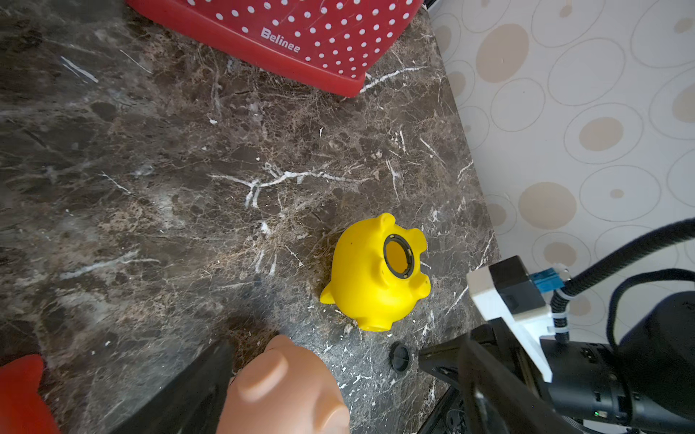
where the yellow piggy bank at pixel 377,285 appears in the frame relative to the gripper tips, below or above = Above.
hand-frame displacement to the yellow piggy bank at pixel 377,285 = Right by 1.3 in, down by 2.9 in and forward by 4.7 in.
